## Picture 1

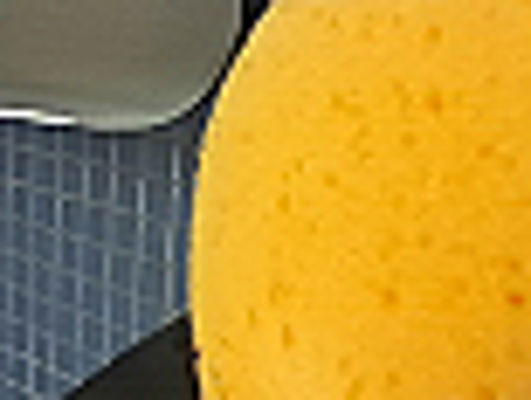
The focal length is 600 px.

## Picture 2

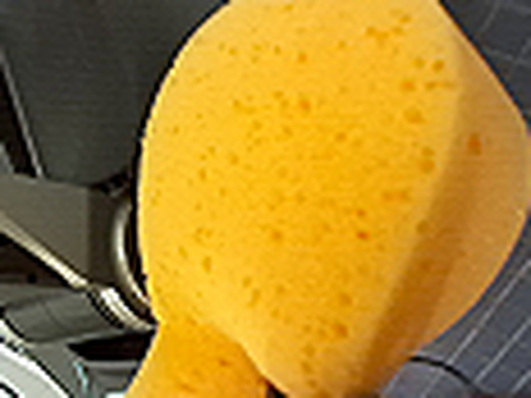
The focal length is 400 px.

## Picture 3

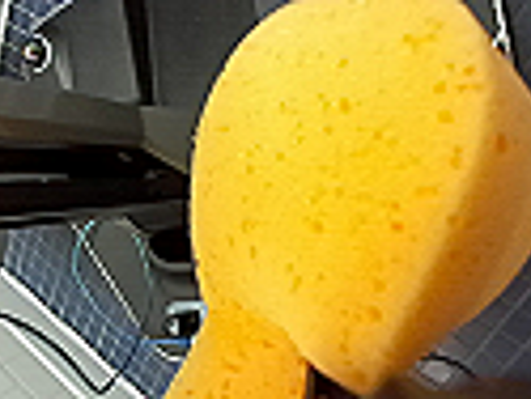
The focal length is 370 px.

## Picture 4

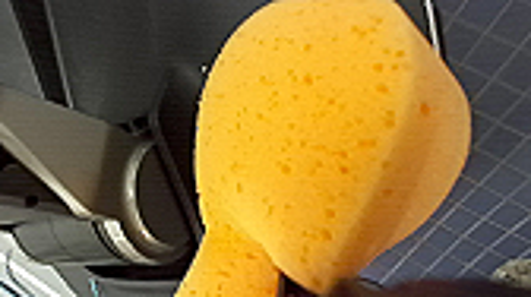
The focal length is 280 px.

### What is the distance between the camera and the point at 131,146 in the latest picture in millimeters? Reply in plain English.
In camera coordinates, the point at 131,146 in the latest picture has a depth of 236 mm.

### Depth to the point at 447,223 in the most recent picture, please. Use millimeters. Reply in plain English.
The point at 447,223 in the most recent picture appears at a camera distance of 535 mm.

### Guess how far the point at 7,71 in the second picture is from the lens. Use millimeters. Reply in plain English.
Judging by eye, the point at 7,71 in the second picture is 426 mm from the camera.

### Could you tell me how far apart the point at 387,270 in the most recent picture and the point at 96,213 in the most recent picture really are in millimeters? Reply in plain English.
Measured in 3D, the distance from the point at 387,270 in the most recent picture to the point at 96,213 in the most recent picture is 622 mm.

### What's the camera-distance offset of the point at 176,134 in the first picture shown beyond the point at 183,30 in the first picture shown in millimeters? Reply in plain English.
From the viewpoint, the point at 176,134 in the first picture shown is farther than the point at 183,30 in the first picture shown by approximately 108 mm.

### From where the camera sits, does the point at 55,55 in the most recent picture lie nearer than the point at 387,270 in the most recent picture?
yes

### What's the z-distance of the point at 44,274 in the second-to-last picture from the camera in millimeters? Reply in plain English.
The camera sees the point at 44,274 in the second-to-last picture at a depth of 1142 mm.

